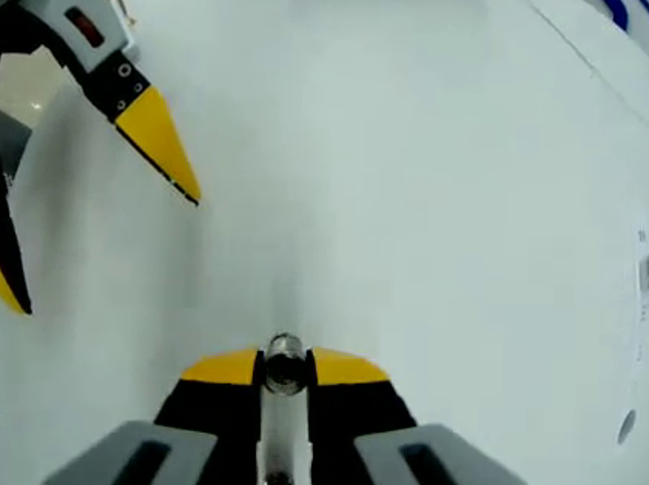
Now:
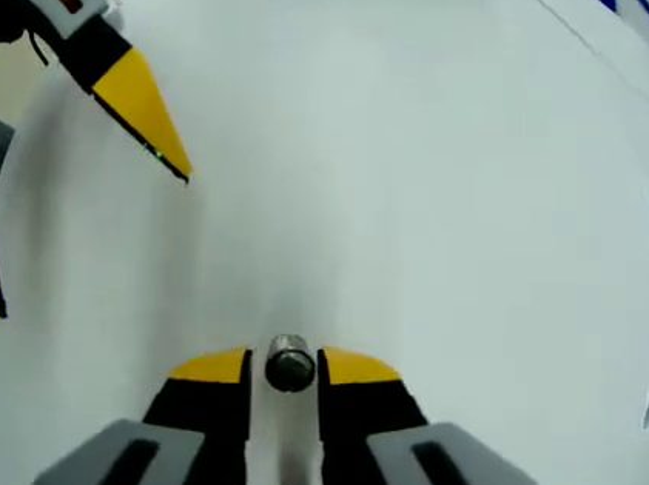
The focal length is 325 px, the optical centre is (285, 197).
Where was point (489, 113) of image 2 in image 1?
[486, 134]
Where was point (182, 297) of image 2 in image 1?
[190, 299]
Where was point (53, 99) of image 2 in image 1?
[69, 104]
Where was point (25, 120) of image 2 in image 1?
[42, 123]
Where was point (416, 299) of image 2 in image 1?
[404, 309]
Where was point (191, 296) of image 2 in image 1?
[199, 298]
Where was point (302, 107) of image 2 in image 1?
[308, 124]
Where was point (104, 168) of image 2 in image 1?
[118, 175]
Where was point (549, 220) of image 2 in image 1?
[537, 240]
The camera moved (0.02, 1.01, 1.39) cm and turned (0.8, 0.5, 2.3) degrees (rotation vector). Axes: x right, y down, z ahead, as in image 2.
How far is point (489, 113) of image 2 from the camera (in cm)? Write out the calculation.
In image 1: (486, 134)
Lens distortion: too large to triangulate
Depth by eye: about 18.9 cm
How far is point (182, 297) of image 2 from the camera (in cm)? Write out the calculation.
In image 1: (190, 299)
Lens distortion: too large to triangulate
Depth by eye: about 14.5 cm
